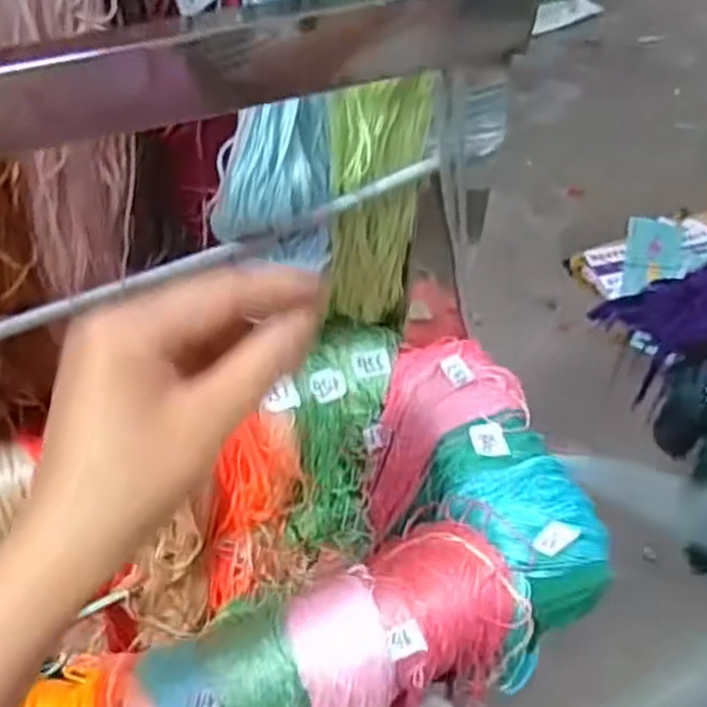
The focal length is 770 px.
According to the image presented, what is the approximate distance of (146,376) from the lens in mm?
274

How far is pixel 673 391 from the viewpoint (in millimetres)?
1102

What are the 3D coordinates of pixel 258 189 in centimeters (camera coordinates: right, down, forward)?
(-4.8, -8.2, 39.0)

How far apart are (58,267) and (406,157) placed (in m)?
0.194

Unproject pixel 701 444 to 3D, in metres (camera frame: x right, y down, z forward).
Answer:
(0.481, 0.127, 1.079)

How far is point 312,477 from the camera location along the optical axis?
0.566 meters

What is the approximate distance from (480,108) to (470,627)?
290 mm

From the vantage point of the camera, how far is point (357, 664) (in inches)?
16.69

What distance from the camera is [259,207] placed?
1.297 feet

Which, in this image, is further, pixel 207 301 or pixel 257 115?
pixel 257 115

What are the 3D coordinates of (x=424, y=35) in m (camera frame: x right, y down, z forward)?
(0.027, -0.121, 0.305)

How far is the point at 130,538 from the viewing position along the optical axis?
0.876ft

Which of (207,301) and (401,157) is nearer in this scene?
(207,301)

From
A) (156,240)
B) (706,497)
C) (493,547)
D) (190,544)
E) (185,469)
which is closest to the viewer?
(185,469)

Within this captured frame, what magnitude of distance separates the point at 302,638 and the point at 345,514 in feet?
0.504

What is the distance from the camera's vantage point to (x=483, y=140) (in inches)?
17.32

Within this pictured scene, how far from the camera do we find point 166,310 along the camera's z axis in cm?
28.2

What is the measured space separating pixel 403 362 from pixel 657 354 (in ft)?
2.346

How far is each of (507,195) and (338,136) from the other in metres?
1.789

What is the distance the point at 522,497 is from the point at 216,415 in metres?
0.251

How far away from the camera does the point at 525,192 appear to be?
6.942 ft

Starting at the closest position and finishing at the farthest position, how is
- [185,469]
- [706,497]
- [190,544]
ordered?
[185,469] → [190,544] → [706,497]
